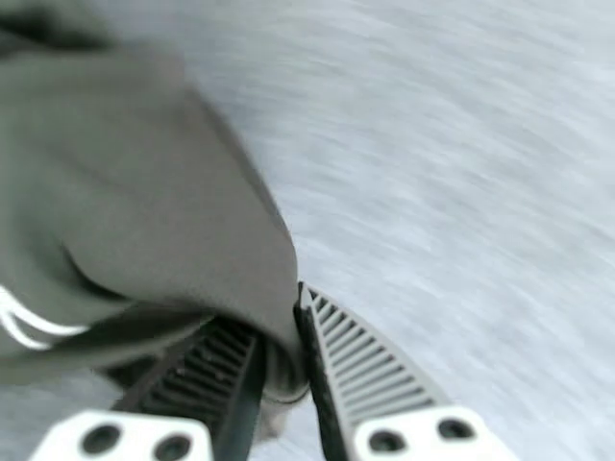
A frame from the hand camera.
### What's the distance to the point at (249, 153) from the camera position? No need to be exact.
roughly 18 centimeters

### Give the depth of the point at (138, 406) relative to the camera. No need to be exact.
roughly 8 centimeters

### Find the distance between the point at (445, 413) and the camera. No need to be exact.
roughly 8 centimeters

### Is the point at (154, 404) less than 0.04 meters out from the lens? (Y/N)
N

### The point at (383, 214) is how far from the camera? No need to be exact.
roughly 18 centimeters

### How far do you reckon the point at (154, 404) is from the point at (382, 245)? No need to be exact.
roughly 12 centimeters

